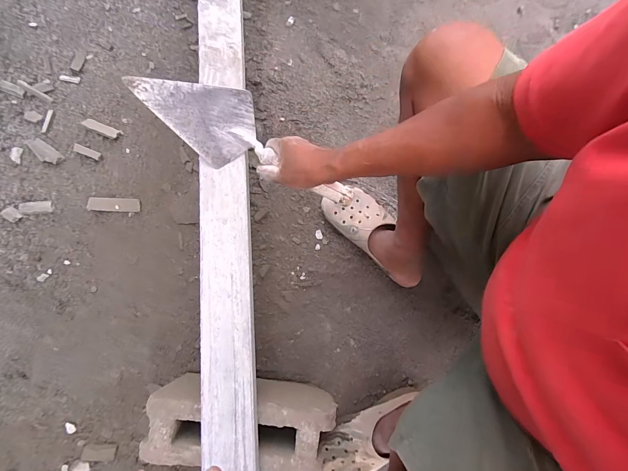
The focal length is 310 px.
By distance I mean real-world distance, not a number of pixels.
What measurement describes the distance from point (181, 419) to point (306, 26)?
0.956 m

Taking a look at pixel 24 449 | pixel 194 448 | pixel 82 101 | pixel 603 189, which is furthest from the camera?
pixel 82 101

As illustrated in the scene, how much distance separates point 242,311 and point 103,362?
0.396 metres

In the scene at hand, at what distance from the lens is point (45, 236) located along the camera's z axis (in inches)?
28.03

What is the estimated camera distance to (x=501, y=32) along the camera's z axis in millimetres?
817

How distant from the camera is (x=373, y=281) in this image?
0.733 meters

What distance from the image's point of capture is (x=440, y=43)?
1.374ft

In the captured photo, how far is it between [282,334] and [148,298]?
12.26 inches

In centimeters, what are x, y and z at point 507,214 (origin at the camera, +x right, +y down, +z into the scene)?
(26.6, -2.9, 43.1)

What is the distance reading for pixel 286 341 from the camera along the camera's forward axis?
0.693 m

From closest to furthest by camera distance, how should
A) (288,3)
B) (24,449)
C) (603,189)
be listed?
(603,189) → (24,449) → (288,3)

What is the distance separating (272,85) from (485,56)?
55.8 cm

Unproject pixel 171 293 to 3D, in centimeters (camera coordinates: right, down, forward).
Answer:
(-32.0, 13.0, 70.5)

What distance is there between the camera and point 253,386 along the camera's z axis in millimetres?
474

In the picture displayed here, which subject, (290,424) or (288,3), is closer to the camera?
(290,424)

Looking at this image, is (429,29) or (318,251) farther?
(429,29)

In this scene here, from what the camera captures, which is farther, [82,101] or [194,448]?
[82,101]

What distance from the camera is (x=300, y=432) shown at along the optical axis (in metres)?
0.503

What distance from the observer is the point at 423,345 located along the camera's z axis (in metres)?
0.697

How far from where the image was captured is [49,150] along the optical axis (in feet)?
2.430

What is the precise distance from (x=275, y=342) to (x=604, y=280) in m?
0.597

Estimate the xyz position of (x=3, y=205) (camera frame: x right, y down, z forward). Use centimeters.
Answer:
(-69.9, -6.7, 70.8)

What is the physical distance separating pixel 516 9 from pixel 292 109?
64.8cm
